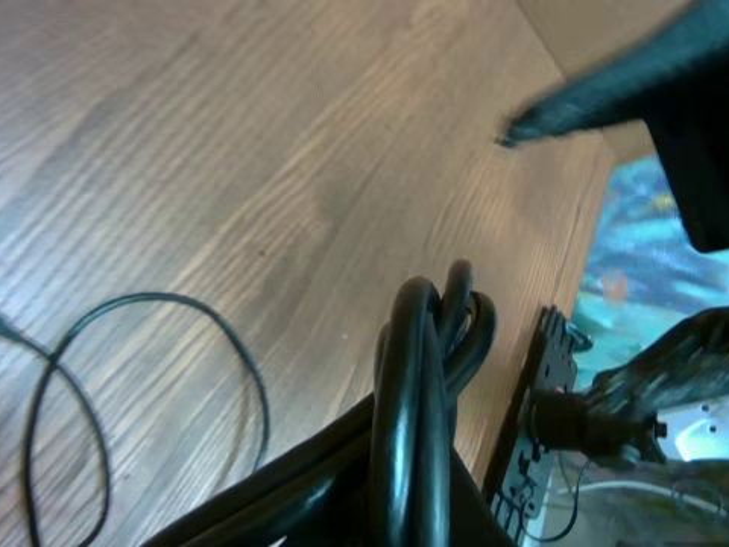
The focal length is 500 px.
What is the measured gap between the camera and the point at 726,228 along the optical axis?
14.3 centimetres

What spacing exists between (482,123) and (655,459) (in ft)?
1.429

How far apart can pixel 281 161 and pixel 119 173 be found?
0.434ft

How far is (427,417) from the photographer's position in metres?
0.064

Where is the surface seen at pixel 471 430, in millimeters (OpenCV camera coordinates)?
(114, 167, 516)

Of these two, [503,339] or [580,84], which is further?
[503,339]

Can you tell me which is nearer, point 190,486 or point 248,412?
point 190,486

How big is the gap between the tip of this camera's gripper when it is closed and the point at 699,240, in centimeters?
12.7

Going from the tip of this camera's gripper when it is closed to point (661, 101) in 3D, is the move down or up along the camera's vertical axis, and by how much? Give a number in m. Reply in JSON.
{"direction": "up", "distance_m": 0.081}

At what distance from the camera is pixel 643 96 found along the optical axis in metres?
0.118

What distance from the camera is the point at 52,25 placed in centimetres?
36.1

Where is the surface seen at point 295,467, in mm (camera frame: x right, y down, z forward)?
(-9, 27, 69)

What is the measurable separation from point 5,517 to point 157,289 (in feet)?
0.506

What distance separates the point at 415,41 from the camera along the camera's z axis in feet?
1.927

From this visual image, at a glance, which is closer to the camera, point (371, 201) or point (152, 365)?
point (152, 365)

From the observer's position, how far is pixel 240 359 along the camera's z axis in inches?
15.36

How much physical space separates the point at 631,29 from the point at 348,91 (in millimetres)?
487

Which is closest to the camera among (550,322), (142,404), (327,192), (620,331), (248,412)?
(142,404)

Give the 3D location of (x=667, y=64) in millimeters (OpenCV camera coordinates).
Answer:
(68, -47, 104)

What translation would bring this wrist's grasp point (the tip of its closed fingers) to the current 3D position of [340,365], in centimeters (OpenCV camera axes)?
(-2.8, 4.7, 34.6)

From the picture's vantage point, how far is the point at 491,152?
0.635 meters

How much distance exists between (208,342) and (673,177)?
324 mm

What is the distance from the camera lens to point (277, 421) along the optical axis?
15.64 inches

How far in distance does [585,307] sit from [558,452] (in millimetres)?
804

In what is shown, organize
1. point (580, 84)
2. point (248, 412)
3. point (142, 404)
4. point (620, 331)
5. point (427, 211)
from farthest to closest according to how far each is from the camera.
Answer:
1. point (620, 331)
2. point (427, 211)
3. point (248, 412)
4. point (142, 404)
5. point (580, 84)

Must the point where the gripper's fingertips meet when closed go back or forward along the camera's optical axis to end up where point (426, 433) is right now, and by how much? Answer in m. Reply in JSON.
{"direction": "back", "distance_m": 0.032}

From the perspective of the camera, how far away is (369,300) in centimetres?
47.4
